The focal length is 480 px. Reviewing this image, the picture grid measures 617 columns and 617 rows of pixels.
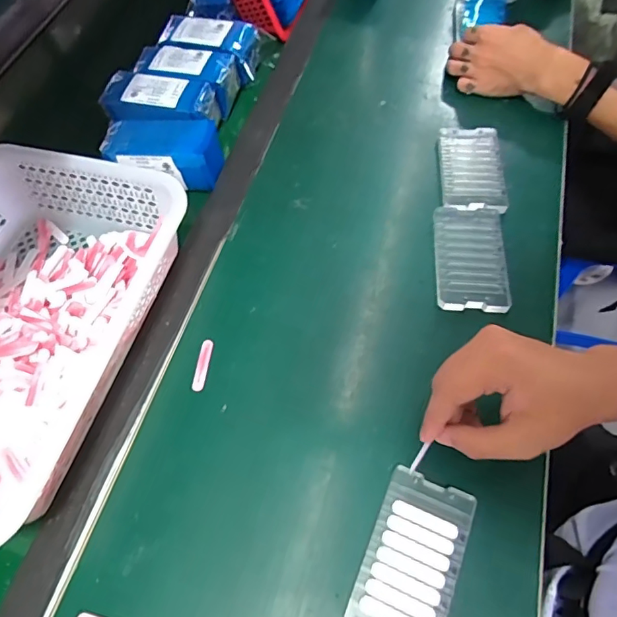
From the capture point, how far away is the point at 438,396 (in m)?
0.333

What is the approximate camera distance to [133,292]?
1.555 ft

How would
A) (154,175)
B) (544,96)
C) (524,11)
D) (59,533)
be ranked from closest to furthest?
(59,533) < (154,175) < (544,96) < (524,11)

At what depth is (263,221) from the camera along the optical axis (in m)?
0.544

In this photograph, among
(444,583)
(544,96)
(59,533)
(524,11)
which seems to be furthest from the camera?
(524,11)

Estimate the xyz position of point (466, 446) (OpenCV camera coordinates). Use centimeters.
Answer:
(10.8, 9.5, 33.0)

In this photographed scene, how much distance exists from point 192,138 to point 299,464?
0.373 metres

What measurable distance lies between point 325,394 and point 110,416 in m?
0.196

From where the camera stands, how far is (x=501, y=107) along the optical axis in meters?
0.621

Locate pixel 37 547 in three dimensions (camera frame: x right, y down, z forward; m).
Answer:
(-0.222, 0.196, 0.392)

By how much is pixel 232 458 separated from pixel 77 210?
33.8 centimetres

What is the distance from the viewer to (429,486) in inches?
15.34

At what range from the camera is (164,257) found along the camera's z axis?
495mm

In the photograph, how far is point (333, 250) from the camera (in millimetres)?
522

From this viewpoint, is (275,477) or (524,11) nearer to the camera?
(275,477)

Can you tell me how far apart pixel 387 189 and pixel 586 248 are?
470mm

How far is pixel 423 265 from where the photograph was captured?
19.65 inches

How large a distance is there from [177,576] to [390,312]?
0.294 meters

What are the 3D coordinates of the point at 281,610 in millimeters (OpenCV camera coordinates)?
(-20, 228, 363)

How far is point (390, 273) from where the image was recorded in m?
0.501

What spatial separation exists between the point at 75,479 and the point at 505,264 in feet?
1.480

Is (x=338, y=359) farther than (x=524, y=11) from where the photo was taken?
No

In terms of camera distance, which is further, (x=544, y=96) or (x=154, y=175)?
(x=544, y=96)
